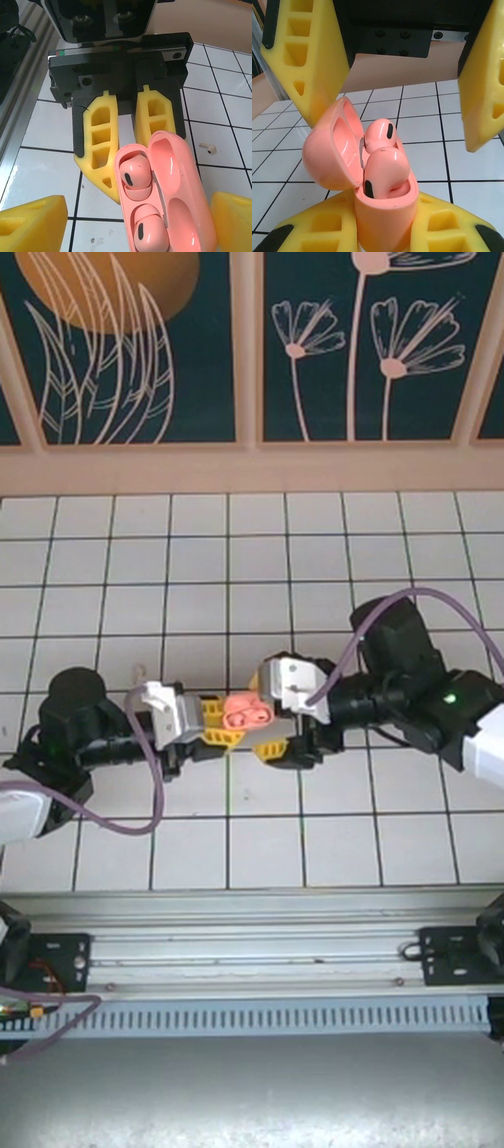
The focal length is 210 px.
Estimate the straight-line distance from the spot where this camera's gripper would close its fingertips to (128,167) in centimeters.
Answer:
1.7

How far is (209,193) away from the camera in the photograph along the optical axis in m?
0.340

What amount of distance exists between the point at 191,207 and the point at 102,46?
0.104 metres

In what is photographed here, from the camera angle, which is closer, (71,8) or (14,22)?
(71,8)

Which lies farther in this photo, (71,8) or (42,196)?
(42,196)

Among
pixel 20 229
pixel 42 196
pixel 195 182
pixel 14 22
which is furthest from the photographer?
pixel 14 22

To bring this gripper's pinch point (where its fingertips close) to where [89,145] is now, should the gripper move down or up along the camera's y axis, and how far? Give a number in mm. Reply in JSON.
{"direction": "up", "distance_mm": 25}

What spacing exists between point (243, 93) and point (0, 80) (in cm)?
54.4

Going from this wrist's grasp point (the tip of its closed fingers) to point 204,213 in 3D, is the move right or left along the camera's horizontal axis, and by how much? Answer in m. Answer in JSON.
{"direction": "right", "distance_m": 0.026}

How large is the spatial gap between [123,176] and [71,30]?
0.072 meters

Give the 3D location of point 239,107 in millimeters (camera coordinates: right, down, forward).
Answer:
(271, -44, 484)

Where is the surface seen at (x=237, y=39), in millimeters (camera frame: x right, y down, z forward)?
(376, -291, 681)

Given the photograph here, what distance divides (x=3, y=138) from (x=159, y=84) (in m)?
0.300

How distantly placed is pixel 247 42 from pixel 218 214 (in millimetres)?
784

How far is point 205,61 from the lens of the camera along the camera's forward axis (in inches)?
22.39

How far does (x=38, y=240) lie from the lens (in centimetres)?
7.0

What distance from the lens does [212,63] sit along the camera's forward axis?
57.0cm

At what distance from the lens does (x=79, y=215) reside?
0.285 m

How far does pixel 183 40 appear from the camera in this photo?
138 millimetres

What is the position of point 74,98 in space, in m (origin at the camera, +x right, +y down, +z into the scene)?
(-0.030, -0.016, 0.120)

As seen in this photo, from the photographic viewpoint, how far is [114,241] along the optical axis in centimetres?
27.4

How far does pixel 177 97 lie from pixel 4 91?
0.355 meters

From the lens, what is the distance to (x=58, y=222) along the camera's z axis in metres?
0.086

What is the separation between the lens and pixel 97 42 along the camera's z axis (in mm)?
130

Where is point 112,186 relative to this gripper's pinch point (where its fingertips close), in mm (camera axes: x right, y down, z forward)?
(-13, -1, 23)

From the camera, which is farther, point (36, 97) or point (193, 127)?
point (193, 127)

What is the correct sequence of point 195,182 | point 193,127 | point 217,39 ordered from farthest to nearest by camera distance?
point 217,39 > point 193,127 > point 195,182
